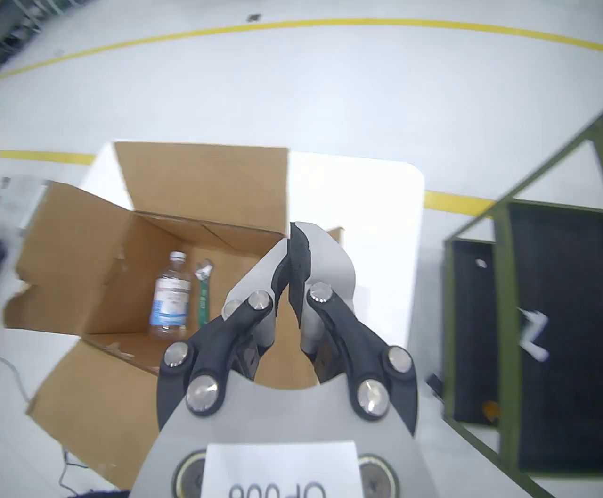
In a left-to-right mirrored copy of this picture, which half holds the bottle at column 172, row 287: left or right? right
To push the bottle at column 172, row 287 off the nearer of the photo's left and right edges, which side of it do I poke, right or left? right
